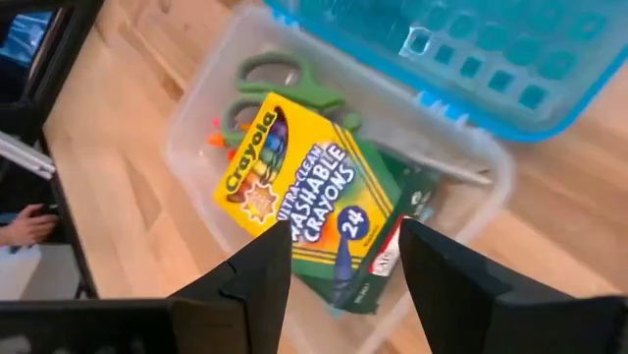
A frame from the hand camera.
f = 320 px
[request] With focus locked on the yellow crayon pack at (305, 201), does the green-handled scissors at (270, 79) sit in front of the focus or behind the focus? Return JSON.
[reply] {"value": "behind the focus"}
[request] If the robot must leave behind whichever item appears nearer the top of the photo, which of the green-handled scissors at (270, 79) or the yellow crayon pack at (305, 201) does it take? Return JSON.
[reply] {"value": "the yellow crayon pack"}
